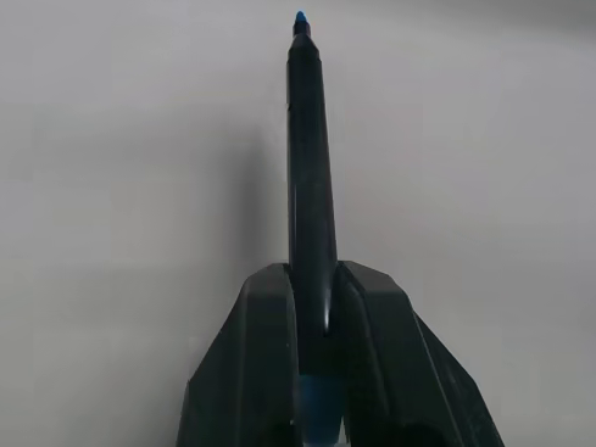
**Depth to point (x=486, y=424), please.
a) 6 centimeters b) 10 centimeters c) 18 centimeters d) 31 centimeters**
a)

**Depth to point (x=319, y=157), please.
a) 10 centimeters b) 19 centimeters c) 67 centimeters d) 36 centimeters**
a)

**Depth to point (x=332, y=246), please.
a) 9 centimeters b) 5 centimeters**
a)

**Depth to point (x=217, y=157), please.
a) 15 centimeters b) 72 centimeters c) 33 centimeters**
a)

